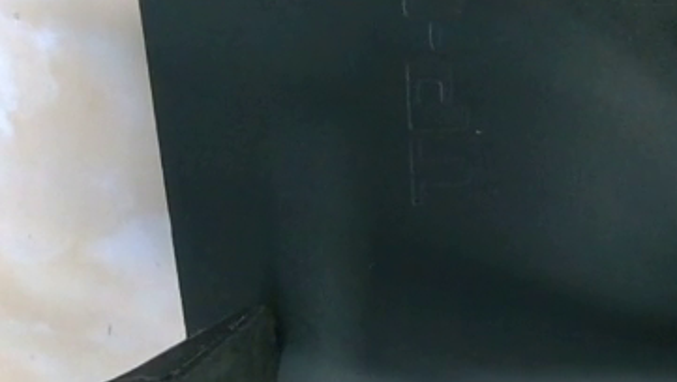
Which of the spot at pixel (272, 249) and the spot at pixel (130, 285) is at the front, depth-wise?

It looks like the spot at pixel (272, 249) is nearer.

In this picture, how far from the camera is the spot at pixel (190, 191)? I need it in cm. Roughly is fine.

Maybe 15 cm.

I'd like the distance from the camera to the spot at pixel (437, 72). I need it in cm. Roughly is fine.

Roughly 14 cm.

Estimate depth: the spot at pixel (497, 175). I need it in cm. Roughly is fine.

The spot at pixel (497, 175) sits about 14 cm away.

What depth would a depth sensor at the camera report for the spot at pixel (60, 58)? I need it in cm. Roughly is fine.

18 cm.

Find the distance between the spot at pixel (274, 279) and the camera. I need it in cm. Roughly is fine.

Around 15 cm.

